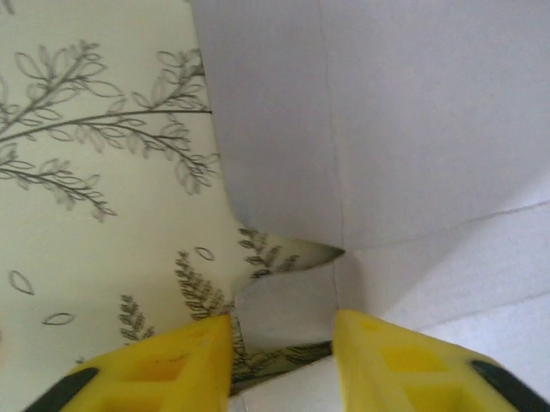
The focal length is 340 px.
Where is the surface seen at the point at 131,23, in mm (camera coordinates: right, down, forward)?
(-31, -39, 70)

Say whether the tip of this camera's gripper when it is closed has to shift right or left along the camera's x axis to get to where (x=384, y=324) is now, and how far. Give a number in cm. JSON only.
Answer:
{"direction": "right", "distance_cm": 2.4}

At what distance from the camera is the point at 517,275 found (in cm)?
10.6

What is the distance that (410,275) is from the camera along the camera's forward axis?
0.322ft

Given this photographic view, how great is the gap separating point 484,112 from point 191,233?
0.09 m

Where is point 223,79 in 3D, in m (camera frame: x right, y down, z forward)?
(-0.013, -0.029, 0.077)

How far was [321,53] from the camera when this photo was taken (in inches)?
3.14

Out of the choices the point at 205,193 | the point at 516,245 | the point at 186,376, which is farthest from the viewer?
the point at 516,245

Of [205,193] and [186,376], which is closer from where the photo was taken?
[186,376]

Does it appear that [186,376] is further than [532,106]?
No

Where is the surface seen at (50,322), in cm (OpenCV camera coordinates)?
(-5.6, 2.9, 8.2)

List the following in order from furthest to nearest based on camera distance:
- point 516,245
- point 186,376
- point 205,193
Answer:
point 516,245 > point 205,193 > point 186,376

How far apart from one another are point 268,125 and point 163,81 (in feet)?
0.08

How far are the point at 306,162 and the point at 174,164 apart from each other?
3.2cm

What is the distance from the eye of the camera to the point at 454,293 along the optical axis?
0.10 metres

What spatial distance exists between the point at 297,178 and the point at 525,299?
0.09 metres

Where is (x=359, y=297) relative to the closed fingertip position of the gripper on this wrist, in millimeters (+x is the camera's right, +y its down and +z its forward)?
(22, -8, 3)

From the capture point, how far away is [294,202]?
0.09m

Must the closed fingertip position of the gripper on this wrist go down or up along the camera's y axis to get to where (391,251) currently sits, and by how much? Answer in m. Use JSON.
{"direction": "up", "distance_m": 0.021}

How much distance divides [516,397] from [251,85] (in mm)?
78

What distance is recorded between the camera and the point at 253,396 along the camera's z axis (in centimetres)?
9.7

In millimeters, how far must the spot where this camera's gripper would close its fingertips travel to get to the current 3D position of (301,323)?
5

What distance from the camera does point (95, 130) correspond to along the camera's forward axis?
0.07m

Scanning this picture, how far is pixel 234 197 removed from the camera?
0.08 metres

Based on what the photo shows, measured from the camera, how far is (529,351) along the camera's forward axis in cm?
11.5

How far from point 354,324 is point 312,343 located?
0.02 metres

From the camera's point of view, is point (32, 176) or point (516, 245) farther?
point (516, 245)
